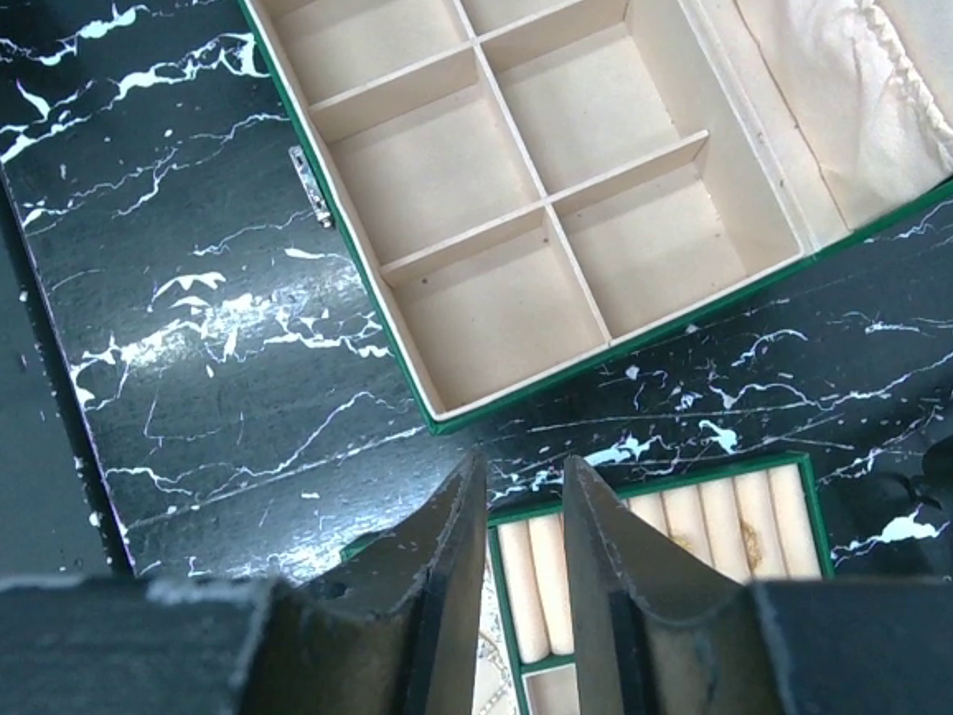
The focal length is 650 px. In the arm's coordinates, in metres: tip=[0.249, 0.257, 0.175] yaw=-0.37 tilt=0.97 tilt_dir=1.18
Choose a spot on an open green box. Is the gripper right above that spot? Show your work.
Open green box: at (511, 149)
Spot straight below the gripper: (514, 461)
Gap right in the picture: about -0.001 m
Gap up in the picture: about 0.147 m
Picture right, in the arm's axes = (cos(yaw), sin(yaw)) = (cos(-0.37), sin(-0.37)) = (0.932, -0.362)
Picture up, in the arm's axes = (-sin(yaw), cos(yaw)) = (0.362, 0.932)
Move = gap right * picture right + gap up * picture up = -0.001 * (0.932, -0.362) + 0.147 * (0.362, 0.932) = (0.052, 0.137) m
Goal = tip + move = (0.249, 0.257) + (0.052, 0.137) = (0.301, 0.394) m
Length of the move = sqrt(0.052^2 + 0.137^2) = 0.147 m
Lined up (within 0.02 m)? 0.147 >= 0.02, so no
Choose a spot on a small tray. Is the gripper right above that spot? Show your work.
Small tray: at (686, 524)
Spot straight below the gripper: (514, 461)
Gap right in the picture: about 0.078 m
Gap up in the picture: about -0.029 m
Picture right, in the arm's axes = (cos(yaw), sin(yaw)) = (cos(-0.37), sin(-0.37)) = (0.932, -0.362)
Picture up, in the arm's axes = (-sin(yaw), cos(yaw)) = (0.362, 0.932)
Move = gap right * picture right + gap up * picture up = 0.078 * (0.932, -0.362) + (-0.029) * (0.362, 0.932) = (0.062, -0.055) m
Goal = tip + move = (0.249, 0.257) + (0.062, -0.055) = (0.311, 0.202) m
Length of the move = sqrt(0.062^2 + (-0.055)^2) = 0.083 m
Lined up (within 0.02 m)? 0.083 >= 0.02, so no
